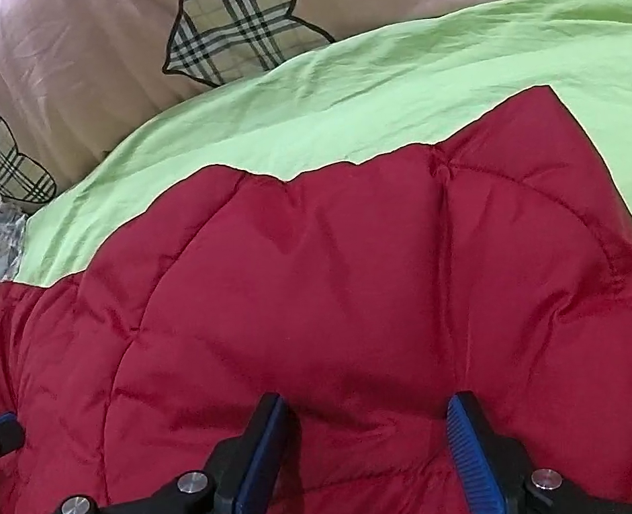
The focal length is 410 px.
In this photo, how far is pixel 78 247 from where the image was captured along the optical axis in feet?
1.546

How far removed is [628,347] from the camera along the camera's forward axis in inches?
3.55

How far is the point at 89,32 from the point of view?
0.379 metres

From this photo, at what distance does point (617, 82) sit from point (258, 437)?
321mm

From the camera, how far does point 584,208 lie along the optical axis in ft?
0.377

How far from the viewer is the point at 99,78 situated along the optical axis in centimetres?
42.9

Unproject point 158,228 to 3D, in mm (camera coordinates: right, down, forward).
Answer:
(-72, -14, 180)

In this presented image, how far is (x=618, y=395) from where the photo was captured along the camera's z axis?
84mm

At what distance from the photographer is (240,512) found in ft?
0.220

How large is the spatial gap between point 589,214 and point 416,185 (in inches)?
2.41

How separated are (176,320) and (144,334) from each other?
0.061 feet

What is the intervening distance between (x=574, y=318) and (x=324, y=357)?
7.5cm

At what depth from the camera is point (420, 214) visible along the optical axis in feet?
0.442

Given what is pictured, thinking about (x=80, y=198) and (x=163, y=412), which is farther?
(x=80, y=198)

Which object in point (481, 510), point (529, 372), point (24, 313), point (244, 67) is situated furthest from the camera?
point (244, 67)

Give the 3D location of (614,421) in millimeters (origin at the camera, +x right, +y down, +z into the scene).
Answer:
(77, 42, 81)

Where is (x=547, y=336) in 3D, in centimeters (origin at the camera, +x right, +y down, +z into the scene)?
(6.6, 2.2, 10.3)

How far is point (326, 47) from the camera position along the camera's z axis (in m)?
0.384

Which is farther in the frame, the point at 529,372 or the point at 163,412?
the point at 163,412

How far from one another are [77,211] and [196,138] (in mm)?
216

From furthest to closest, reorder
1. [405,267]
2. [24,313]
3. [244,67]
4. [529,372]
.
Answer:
[244,67] > [24,313] > [405,267] > [529,372]

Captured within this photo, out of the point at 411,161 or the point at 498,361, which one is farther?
the point at 411,161

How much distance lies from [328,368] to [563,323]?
0.070 m
